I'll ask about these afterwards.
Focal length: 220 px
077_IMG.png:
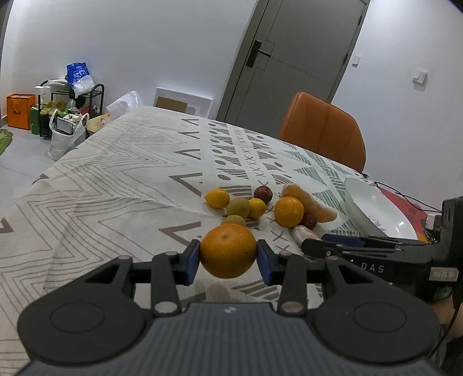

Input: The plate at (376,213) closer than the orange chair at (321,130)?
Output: Yes.
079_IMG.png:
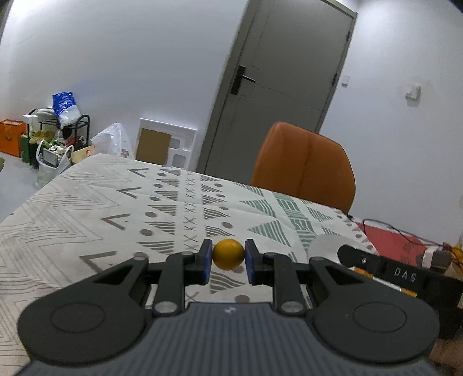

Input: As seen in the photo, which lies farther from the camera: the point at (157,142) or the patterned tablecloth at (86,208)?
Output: The point at (157,142).
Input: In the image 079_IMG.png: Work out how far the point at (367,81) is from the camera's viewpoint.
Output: Roughly 110.3 cm.
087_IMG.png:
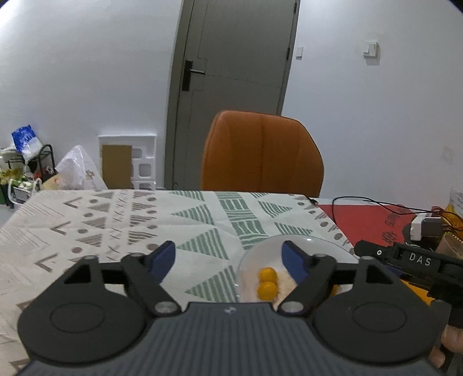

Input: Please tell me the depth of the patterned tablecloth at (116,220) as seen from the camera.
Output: Roughly 34.0 cm.
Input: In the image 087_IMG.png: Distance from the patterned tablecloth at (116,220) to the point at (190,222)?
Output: Roughly 13.6 cm.
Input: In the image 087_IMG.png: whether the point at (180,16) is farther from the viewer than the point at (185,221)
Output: Yes.
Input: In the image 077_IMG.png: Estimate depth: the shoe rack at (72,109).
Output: Roughly 125.5 cm.
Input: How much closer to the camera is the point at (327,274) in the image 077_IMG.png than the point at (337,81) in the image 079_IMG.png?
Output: 136.0 cm.
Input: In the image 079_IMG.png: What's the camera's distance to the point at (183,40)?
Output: Roughly 125.1 cm.
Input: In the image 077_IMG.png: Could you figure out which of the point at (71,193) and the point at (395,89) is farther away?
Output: The point at (395,89).
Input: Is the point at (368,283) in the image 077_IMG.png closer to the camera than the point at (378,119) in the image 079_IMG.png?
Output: Yes.
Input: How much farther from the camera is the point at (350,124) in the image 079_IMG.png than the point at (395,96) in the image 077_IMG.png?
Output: 34.8 cm.
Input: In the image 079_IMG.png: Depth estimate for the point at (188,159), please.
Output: Roughly 166.8 cm.
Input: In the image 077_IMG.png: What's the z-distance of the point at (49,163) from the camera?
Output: Roughly 118.1 cm.
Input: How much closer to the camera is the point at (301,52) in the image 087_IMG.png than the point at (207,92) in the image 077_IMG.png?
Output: 27.2 cm.
